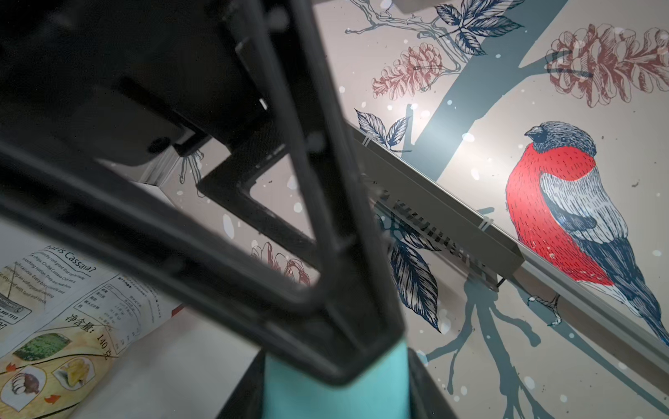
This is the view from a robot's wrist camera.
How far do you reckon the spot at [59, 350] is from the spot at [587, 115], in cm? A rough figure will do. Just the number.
84
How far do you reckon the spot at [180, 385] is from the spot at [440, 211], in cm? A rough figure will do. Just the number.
42
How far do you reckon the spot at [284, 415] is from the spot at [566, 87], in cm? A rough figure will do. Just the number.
73
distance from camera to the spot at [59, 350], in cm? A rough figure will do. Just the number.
26
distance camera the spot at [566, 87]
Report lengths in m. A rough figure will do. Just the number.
0.55
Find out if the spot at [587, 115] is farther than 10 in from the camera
Yes
